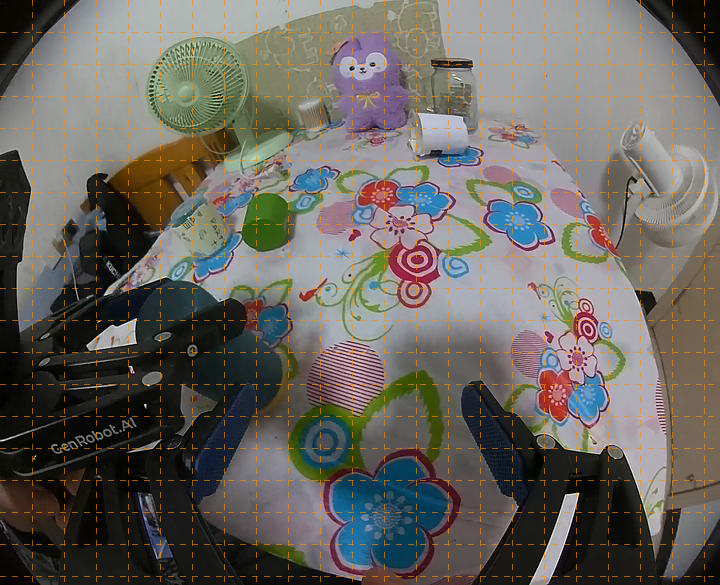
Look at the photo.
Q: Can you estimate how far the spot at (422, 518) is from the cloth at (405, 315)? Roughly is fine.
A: 15 centimeters.
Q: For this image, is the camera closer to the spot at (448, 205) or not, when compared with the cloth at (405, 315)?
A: No.
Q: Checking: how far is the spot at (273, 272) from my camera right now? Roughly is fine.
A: 28 centimeters.
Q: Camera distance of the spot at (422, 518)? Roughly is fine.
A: 13 centimeters.
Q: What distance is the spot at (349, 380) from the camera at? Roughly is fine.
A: 20 centimeters.
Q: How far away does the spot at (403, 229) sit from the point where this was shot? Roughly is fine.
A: 27 centimeters.
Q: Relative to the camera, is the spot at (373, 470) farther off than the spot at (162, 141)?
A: No.
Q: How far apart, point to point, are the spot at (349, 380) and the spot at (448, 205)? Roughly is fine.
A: 22 centimeters.
